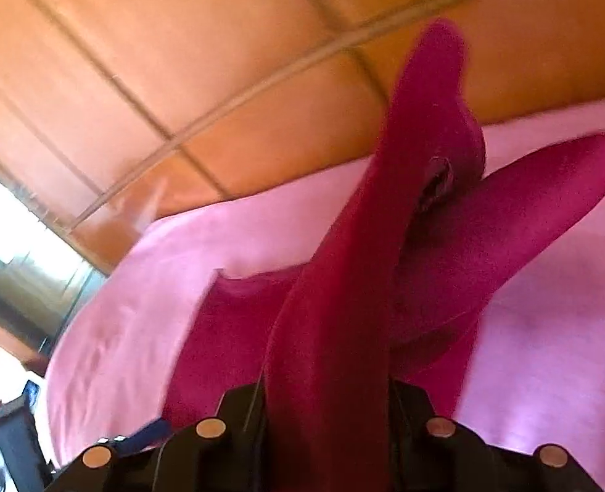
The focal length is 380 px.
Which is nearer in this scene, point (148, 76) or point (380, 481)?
point (380, 481)

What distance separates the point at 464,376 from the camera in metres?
0.198

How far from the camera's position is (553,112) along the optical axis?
12.75 inches

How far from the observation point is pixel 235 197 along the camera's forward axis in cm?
71.3

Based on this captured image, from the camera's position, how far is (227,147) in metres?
0.622

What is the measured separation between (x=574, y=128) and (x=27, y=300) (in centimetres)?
416.5

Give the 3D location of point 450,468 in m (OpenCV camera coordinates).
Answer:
(0.029, 0.043, 0.061)

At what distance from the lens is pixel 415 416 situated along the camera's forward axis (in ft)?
0.260

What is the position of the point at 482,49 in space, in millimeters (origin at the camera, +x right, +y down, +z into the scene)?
(201, -226, 356)

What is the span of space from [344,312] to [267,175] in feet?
1.885

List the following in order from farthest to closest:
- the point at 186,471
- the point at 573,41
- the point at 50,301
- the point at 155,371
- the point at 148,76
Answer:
the point at 50,301, the point at 148,76, the point at 155,371, the point at 573,41, the point at 186,471

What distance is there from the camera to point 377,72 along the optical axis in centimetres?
43.3

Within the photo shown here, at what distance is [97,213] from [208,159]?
1.721ft

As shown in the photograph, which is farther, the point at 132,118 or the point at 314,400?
the point at 132,118

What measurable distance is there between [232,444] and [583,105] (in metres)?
0.424

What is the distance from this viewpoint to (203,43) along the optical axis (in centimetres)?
47.3

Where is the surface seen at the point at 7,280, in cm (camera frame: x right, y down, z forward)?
(-293.9, 30.5, 292.5)

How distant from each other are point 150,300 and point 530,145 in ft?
1.846

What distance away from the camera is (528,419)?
0.502 ft

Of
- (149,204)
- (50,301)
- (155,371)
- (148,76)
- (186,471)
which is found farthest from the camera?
(50,301)

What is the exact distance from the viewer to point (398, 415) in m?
0.080

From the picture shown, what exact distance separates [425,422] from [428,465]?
0.46 inches
